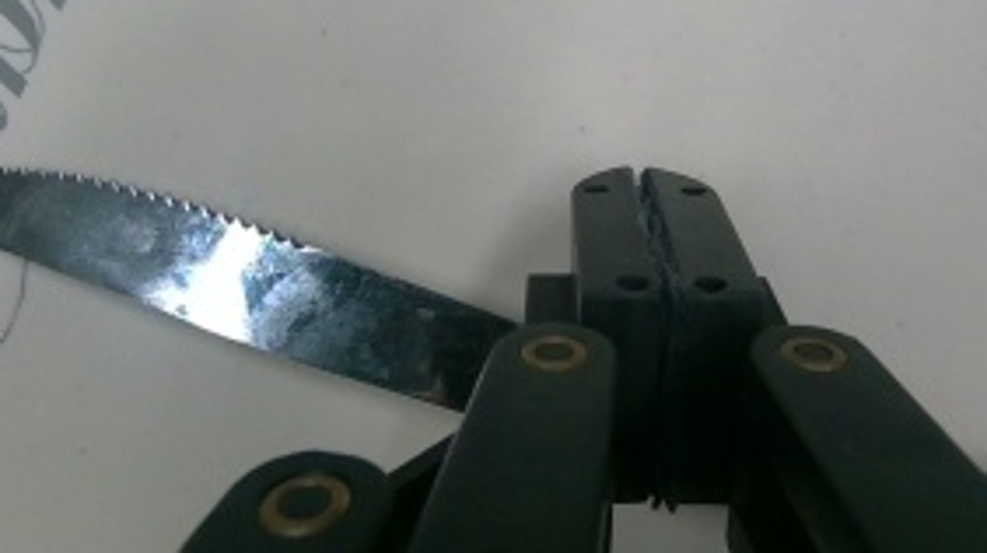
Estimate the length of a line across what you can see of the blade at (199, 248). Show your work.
Physical size ≈ 1.5 cm
Edges: (175, 316), (213, 210)
Size in the image = sqrt((213 - 175)^2 + (316 - 210)^2) = 113 px
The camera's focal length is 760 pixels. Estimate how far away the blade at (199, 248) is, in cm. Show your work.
Depth = focal length * physical size / size in the image = 760 * 1.5 / 113 = 10.1 cm
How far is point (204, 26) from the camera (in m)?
0.11
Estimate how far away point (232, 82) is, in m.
0.11
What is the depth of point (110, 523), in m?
0.10
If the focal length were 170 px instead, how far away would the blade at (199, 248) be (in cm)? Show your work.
Depth = focal length * physical size / size in the image = 170 * 1.5 / 113 = 2.3 cm
